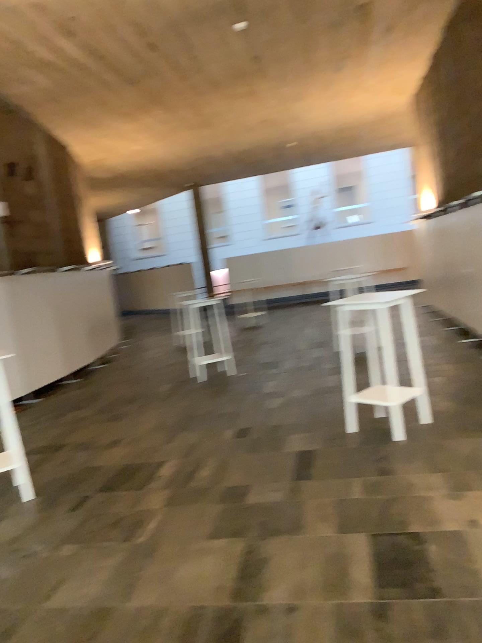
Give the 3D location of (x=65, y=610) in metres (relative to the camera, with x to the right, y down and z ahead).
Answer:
(-0.89, 1.50, 2.70)

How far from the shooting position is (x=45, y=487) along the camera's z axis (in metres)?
4.38

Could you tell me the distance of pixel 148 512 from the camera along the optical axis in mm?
3660

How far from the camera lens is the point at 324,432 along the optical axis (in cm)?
478

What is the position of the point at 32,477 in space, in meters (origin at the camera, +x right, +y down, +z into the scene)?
(-1.82, 1.43, 4.67)

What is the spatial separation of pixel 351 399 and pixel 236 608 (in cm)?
257

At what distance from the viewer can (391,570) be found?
2.62 metres

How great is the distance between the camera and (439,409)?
16.2 ft

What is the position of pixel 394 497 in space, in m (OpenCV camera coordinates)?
(0.98, 1.16, 3.37)

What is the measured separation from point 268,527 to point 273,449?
51.7 inches

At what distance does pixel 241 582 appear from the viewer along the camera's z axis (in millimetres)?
2701

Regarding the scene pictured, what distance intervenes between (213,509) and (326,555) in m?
0.96

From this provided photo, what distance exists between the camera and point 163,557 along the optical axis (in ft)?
10.0

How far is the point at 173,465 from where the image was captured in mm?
4473

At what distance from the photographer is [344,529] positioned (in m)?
3.07
